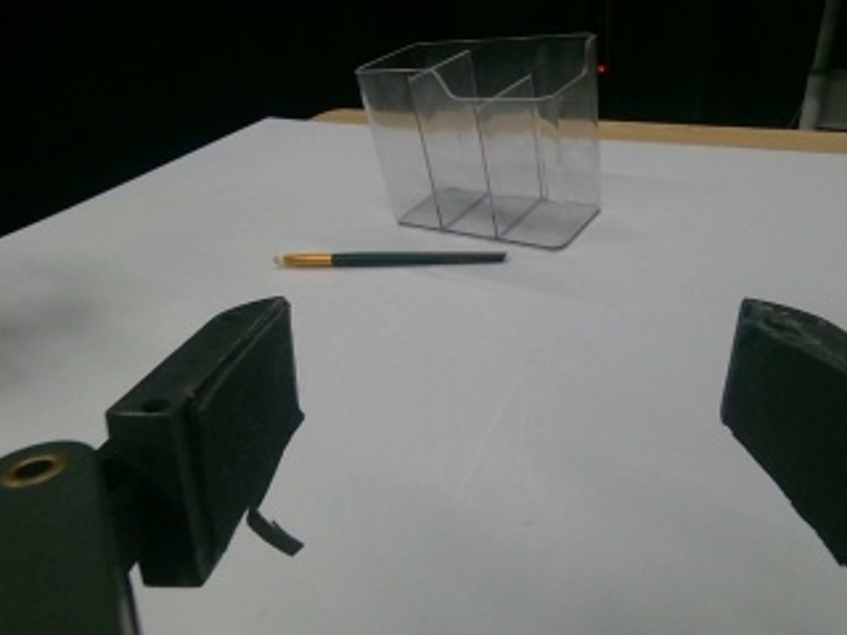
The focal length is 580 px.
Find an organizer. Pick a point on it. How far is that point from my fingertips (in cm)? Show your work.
Where the fingertips would meet: pixel (510, 351), depth ≈ 11.2 cm
Organizer: pixel (480, 104), depth ≈ 29.6 cm
Ahead = object depth - fingertip depth = 29.6 - 11.2 = 18.4 cm
Right of the fingertips ≈ -0.1 cm
Down from the fingertips ≈ -11.6 cm
Distance = √(ahead² + right² + down²) = √(18.4² + (-0.1)² + (-11.6)²) = 21.8 cm
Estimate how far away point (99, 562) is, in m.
0.049
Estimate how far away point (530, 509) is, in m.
0.198
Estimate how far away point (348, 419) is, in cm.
24.8
